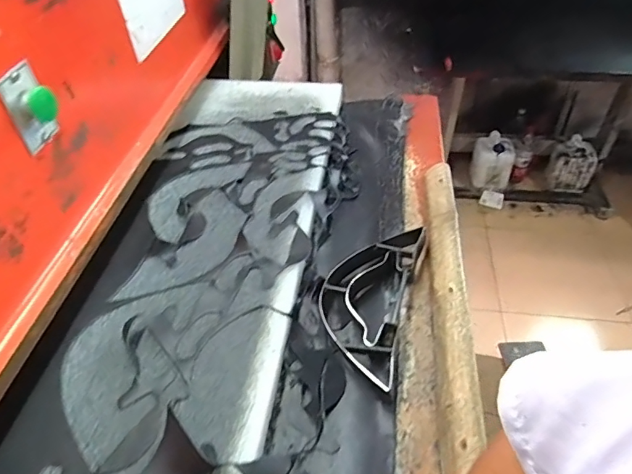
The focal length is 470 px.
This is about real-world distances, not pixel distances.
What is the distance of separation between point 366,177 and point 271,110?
28.3 cm

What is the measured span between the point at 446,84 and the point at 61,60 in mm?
2046

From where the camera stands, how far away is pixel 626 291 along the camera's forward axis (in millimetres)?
1876

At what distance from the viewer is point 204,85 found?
106.4 cm

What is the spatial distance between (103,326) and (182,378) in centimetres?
14.3

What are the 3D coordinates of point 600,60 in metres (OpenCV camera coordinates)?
(1.180, -0.734, 1.940)

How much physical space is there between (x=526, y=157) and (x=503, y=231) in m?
0.450

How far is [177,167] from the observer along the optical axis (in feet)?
2.816

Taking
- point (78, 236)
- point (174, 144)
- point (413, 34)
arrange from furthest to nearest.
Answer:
point (413, 34) > point (174, 144) > point (78, 236)

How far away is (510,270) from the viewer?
2029 mm

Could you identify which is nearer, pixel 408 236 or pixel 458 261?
pixel 458 261

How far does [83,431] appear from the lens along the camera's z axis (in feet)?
1.679

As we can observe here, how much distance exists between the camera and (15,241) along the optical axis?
53.7 cm

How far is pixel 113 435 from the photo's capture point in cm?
50.6

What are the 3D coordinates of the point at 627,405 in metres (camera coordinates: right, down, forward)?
(0.148, 0.080, 0.222)

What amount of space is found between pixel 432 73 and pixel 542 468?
2.264m

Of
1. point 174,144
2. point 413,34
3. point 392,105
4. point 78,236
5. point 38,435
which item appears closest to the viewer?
point 38,435

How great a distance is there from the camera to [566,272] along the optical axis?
1985 mm

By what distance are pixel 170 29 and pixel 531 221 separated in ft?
6.273

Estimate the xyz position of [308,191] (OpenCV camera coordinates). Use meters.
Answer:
(-0.012, -0.077, 0.793)

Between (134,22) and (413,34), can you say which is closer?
(134,22)

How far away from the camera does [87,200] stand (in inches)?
25.85

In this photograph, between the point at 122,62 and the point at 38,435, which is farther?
the point at 122,62
